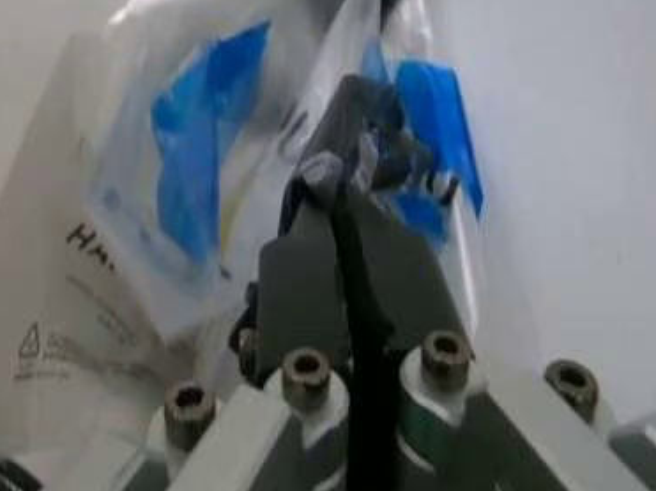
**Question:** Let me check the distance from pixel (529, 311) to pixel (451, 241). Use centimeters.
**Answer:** 10.5 centimeters

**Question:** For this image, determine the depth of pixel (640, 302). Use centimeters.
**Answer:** 43.3 centimeters

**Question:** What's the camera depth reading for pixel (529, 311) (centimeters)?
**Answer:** 45.0 centimeters

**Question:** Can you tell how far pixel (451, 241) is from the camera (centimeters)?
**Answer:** 38.4 centimeters

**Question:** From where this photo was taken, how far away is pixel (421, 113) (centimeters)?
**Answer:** 40.1 centimeters

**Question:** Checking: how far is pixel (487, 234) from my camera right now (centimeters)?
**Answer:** 45.1 centimeters

